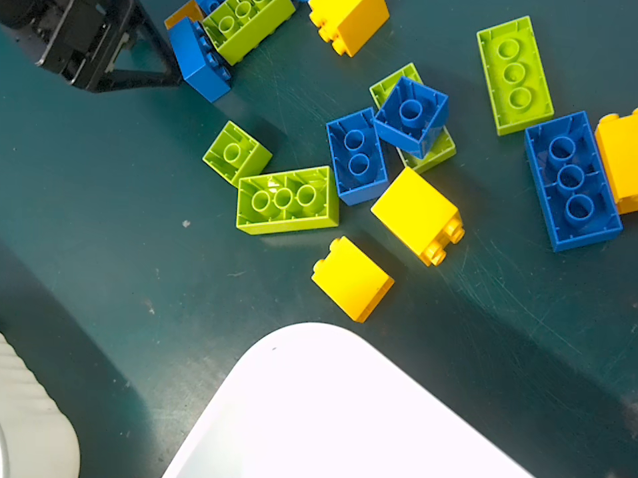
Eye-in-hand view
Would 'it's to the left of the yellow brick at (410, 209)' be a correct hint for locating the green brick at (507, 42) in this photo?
No
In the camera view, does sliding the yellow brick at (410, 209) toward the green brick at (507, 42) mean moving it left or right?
Right
